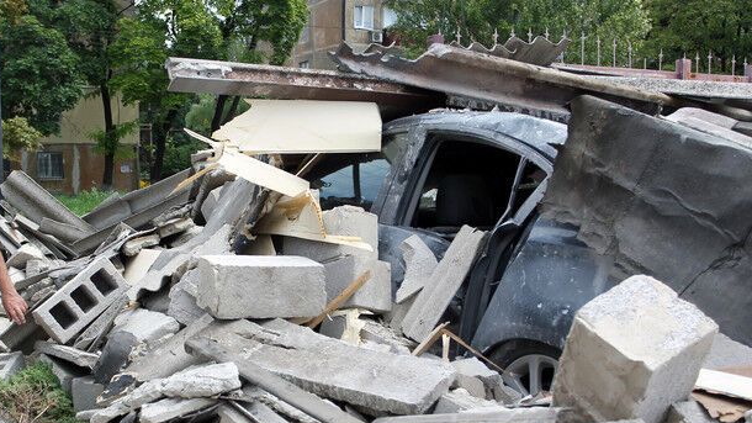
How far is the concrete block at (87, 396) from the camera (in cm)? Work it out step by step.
Opposite edges: (86, 376), (86, 410)
Physical size ≈ 17.8 cm
Size in pixels = 410 - 376 = 34 px
Focal length ≈ 920 px
Distance = focal length · physical size / size in pixels = 920 · 17.8 / 34 = 481.6 cm
